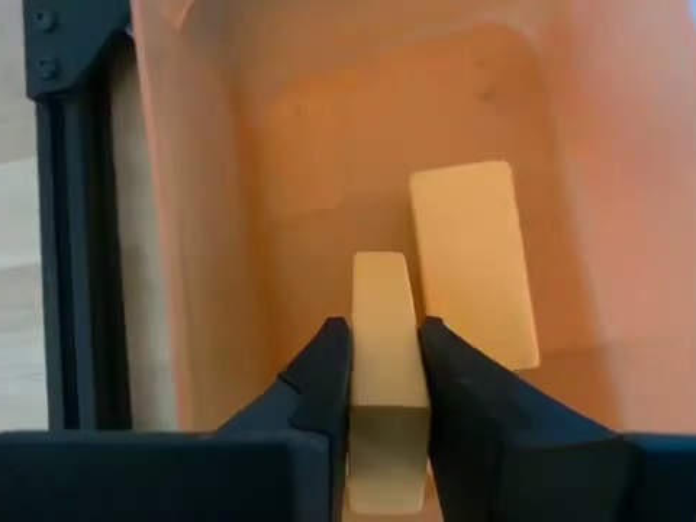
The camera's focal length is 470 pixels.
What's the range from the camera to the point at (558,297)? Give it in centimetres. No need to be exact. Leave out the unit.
16
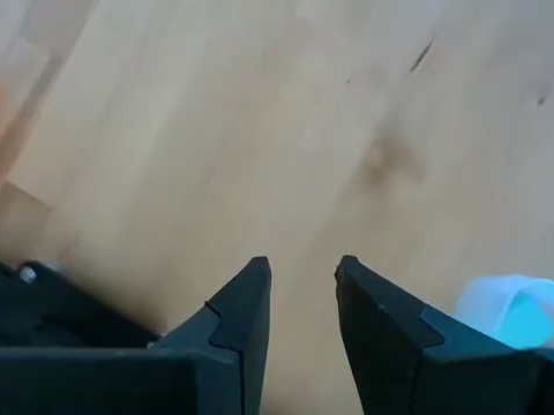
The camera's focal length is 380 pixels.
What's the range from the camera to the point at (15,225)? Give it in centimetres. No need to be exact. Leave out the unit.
28
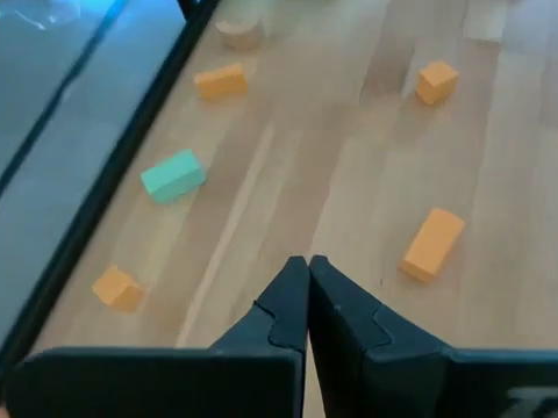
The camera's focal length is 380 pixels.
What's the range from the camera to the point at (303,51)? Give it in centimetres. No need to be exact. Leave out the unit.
50
